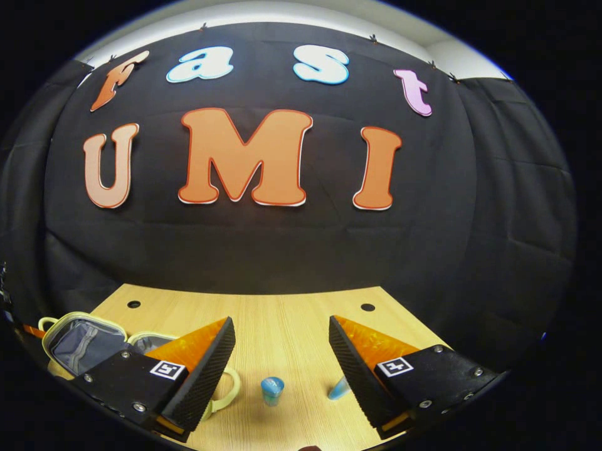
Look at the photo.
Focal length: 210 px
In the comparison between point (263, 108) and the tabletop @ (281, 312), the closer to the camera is point (263, 108).
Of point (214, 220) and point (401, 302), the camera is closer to point (214, 220).
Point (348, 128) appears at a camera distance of 20.9 inches.
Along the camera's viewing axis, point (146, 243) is 20.5 inches out.
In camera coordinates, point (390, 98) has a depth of 20.7 inches.
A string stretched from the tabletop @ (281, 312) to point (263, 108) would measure 27.4 inches.
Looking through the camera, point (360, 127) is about 21.2 inches away.
